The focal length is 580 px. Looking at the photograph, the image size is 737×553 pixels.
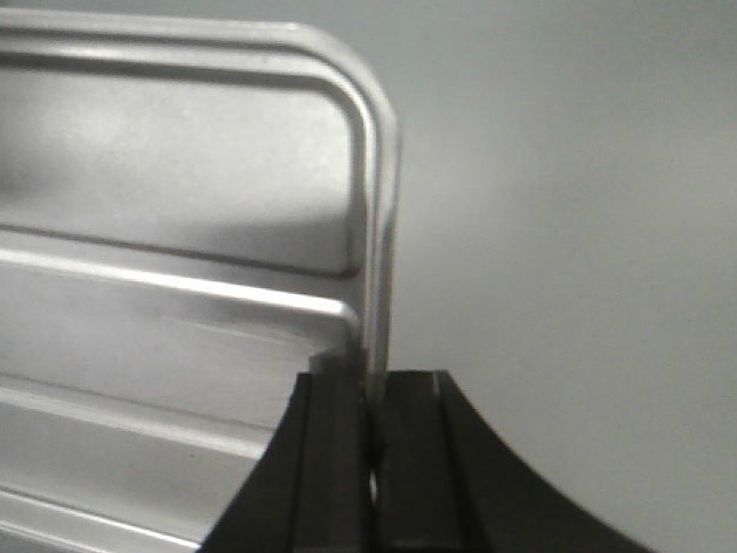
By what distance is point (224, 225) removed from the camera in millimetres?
133

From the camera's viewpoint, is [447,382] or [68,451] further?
[68,451]

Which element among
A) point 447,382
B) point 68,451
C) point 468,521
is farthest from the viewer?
point 68,451

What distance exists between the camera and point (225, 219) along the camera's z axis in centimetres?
13.2

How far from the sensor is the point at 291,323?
134 millimetres

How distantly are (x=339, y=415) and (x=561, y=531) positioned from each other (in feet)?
0.135

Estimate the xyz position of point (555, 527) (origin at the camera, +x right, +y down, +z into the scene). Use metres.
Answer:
(0.022, 0.029, 0.068)

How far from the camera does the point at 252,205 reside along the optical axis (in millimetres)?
129

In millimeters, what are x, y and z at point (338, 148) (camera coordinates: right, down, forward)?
(-6, -27, 119)

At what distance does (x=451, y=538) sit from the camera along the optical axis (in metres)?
0.077

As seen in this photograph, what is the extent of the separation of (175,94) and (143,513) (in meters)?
0.118

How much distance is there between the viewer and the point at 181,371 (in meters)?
0.149

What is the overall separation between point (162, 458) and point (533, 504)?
117mm

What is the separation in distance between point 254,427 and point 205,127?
7.6 centimetres

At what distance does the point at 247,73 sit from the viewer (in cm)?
11.6

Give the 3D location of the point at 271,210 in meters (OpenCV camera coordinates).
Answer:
(-0.022, -0.015, 0.128)

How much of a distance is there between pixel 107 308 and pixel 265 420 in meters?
0.049

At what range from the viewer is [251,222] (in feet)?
0.428

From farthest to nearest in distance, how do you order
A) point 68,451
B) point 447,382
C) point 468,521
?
point 68,451
point 447,382
point 468,521

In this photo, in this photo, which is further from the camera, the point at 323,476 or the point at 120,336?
the point at 120,336

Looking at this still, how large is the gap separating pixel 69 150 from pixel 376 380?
0.091 meters

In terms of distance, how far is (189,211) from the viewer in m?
0.133

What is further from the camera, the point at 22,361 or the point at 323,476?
the point at 22,361
